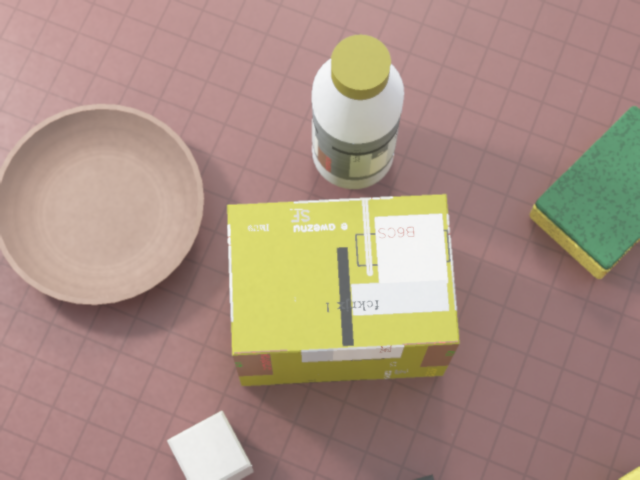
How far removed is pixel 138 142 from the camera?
2.398 feet

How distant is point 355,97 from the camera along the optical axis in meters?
0.629

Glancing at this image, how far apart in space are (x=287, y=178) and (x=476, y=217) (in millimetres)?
112

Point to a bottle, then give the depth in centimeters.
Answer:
(356,113), 64.2 centimeters

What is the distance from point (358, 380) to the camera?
70.0 centimetres

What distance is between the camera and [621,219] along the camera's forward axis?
2.303ft

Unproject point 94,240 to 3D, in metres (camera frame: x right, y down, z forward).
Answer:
(-0.129, 0.000, 0.719)

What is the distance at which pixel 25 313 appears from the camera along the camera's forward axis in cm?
71.0

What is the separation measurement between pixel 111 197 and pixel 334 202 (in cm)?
15.3

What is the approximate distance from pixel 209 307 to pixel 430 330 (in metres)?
0.147

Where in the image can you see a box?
(341, 290)

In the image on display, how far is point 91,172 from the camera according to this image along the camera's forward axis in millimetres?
731

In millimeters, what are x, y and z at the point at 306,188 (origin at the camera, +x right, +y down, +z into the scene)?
(-8, -30, 733)

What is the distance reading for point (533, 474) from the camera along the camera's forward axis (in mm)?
685

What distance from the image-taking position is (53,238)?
71.9cm

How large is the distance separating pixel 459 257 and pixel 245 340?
15.9cm

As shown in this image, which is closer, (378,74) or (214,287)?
(378,74)

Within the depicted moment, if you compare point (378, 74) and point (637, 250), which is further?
point (637, 250)

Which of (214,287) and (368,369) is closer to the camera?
(368,369)
